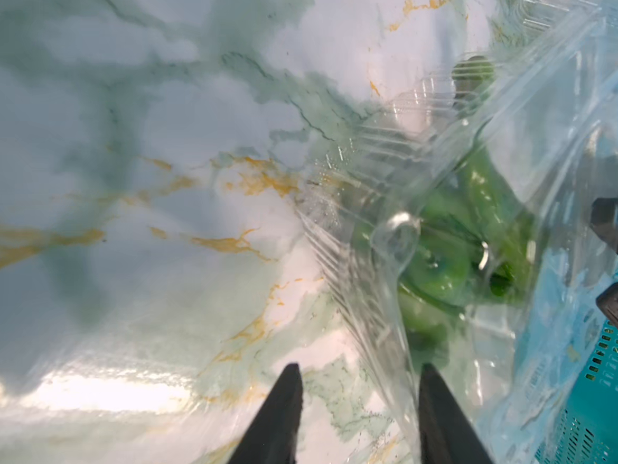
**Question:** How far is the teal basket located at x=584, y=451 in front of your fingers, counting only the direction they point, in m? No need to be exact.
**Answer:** around 0.16 m

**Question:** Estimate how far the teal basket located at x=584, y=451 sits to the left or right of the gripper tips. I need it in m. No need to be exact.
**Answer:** right: 0.25 m

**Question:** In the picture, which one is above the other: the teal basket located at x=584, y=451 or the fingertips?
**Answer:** the fingertips

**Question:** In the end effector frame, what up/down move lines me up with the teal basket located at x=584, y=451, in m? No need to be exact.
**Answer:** down: 0.33 m

